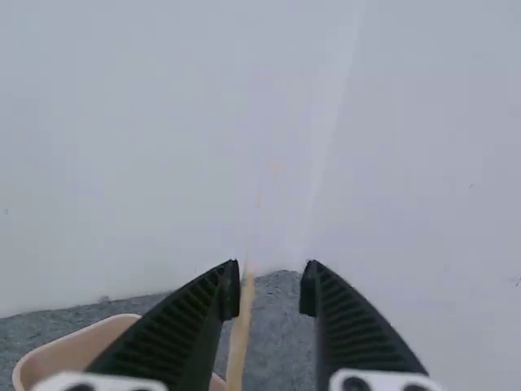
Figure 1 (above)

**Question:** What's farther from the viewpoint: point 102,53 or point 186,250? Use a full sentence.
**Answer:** Between point 186,250 and point 102,53, the one that lies farther from the camera is point 186,250.

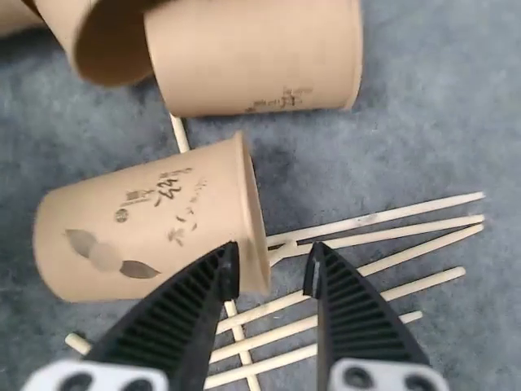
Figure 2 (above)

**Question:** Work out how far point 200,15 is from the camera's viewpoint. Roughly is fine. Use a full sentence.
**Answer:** By my estimate, point 200,15 is 165 millimetres from the camera.

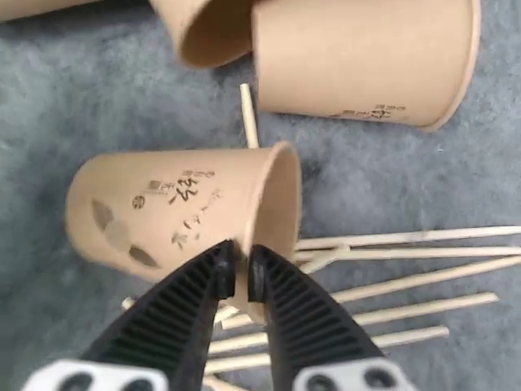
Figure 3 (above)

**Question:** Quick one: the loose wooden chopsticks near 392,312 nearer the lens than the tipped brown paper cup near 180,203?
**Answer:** No.

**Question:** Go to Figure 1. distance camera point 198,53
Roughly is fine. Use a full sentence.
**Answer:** By my estimate, point 198,53 is 437 millimetres from the camera.

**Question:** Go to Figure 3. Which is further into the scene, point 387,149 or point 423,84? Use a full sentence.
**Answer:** When point 387,149 and point 423,84 are compared by camera distance, the farther is point 387,149.

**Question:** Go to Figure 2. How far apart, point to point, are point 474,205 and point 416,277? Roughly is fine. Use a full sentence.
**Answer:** distance from point 474,205 to point 416,277 is roughly 59 millimetres

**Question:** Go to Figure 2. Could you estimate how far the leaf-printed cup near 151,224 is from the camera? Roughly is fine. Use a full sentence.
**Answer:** The leaf-printed cup near 151,224 sits 147 millimetres from the camera.

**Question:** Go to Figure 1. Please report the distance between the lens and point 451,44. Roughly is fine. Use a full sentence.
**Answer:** Point 451,44 appears at a camera distance of 433 millimetres.

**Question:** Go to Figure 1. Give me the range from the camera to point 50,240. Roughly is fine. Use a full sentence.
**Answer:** The range from the camera to point 50,240 is 445 millimetres.

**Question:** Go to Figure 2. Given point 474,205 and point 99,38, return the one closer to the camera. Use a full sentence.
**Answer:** Point 474,205 and point 99,38 differ in depth, and the closer of them is point 99,38.

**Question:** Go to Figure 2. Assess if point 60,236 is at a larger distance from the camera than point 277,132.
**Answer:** No.

